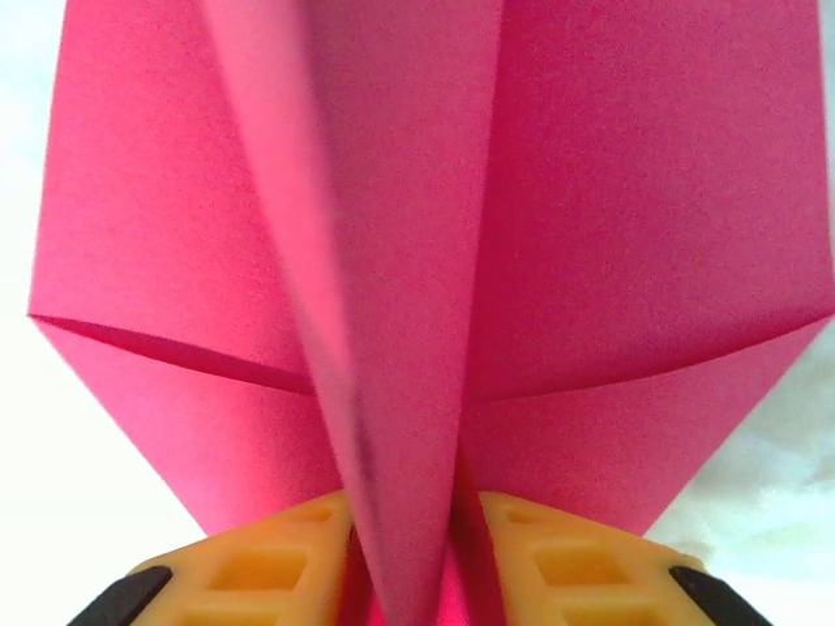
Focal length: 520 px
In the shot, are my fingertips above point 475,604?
yes
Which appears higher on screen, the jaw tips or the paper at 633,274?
the paper at 633,274
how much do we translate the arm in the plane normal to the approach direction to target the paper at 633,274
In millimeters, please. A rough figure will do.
30 mm to the right / 47 mm up
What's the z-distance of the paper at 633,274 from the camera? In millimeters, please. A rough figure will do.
72 mm
